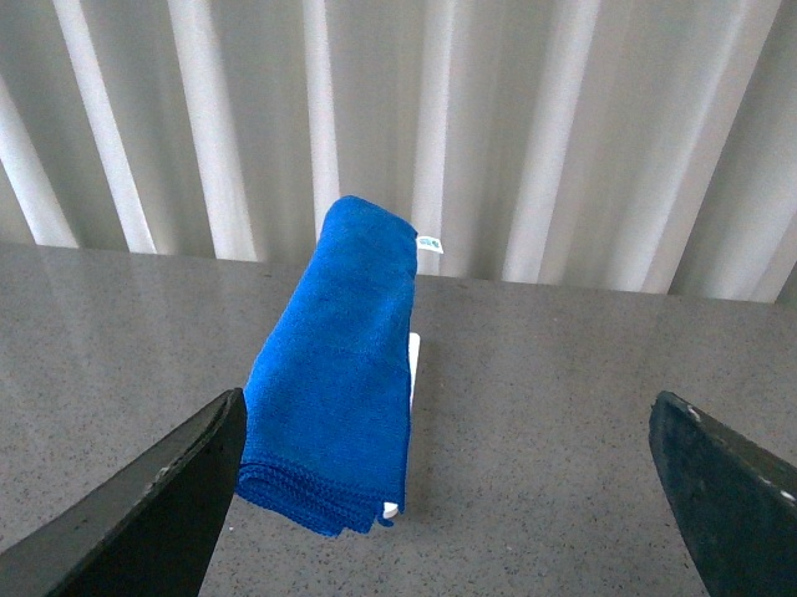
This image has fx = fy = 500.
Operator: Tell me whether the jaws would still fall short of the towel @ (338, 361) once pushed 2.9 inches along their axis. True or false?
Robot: True.
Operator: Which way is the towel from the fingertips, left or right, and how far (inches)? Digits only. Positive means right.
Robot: -1.8
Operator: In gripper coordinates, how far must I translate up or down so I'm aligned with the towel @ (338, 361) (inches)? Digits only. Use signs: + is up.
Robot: -4.7
